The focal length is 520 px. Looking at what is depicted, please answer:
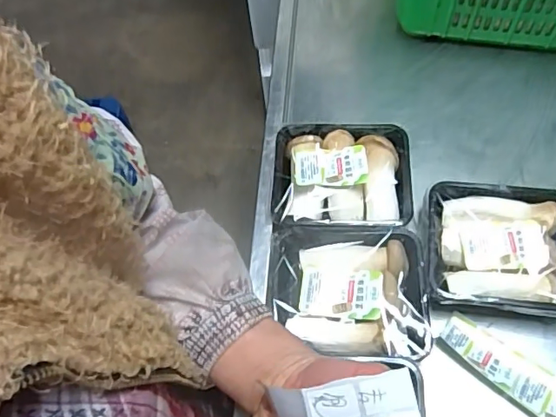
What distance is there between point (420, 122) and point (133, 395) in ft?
1.789

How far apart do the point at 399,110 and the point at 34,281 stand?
0.580 metres

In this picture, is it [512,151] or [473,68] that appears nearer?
[512,151]

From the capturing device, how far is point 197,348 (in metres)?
0.349

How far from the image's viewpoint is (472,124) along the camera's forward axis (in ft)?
2.224

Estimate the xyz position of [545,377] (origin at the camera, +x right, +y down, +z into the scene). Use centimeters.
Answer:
(26.3, 16.7, 50.1)

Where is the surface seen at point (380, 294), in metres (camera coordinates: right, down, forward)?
(0.102, 0.086, 0.509)

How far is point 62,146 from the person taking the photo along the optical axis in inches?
8.66

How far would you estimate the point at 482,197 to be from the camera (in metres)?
0.568

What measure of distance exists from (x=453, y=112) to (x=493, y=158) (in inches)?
3.44

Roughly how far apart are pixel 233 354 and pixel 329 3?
2.206 feet

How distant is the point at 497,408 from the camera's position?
505mm

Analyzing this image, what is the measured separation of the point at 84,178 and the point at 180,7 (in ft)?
6.873

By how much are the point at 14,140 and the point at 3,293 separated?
0.057 meters

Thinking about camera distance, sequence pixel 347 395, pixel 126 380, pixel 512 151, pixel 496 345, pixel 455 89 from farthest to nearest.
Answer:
1. pixel 455 89
2. pixel 512 151
3. pixel 496 345
4. pixel 347 395
5. pixel 126 380

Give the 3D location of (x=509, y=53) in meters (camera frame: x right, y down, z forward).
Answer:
(0.341, -0.229, 0.751)

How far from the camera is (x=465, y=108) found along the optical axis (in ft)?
2.290

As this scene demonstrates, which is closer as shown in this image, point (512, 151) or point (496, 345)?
point (496, 345)

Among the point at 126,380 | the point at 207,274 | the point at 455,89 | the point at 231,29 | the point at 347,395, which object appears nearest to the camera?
the point at 126,380

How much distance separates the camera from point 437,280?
51.5cm

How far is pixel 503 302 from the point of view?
1.659 ft

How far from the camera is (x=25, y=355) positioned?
0.188 m
